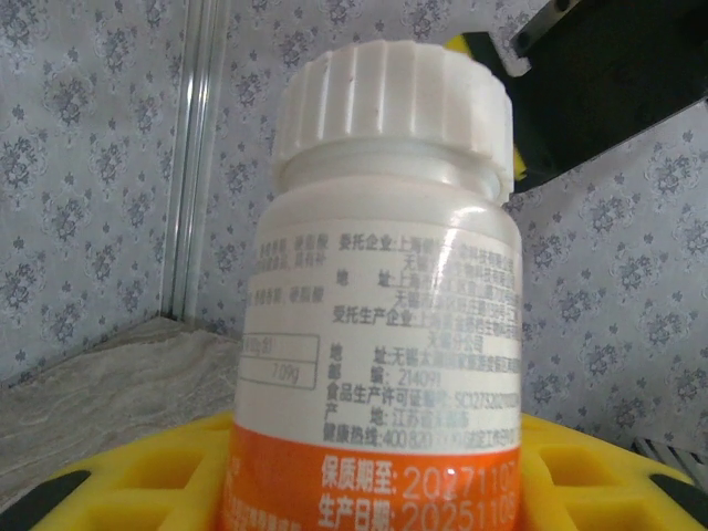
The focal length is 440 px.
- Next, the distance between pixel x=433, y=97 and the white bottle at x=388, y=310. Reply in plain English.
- The Euclidean distance from pixel x=433, y=97 to the white bottle at x=388, y=310 measures 1.4 inches.
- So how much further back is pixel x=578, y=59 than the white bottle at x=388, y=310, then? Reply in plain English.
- The camera's distance to pixel x=578, y=59 is greater than its distance to the white bottle at x=388, y=310 by 3.6 inches.
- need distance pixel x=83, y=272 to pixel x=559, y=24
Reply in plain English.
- From pixel x=83, y=272 to pixel x=559, y=24 it is 22.6 inches.
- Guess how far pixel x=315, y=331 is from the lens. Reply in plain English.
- The z-distance from the camera to pixel x=315, y=331 is 2.4 inches.
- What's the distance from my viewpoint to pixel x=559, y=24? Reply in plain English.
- The camera is separated from pixel x=559, y=24 by 6.0 inches.
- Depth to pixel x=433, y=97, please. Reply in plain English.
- Looking through the camera, pixel x=433, y=97 is about 2.7 inches away.
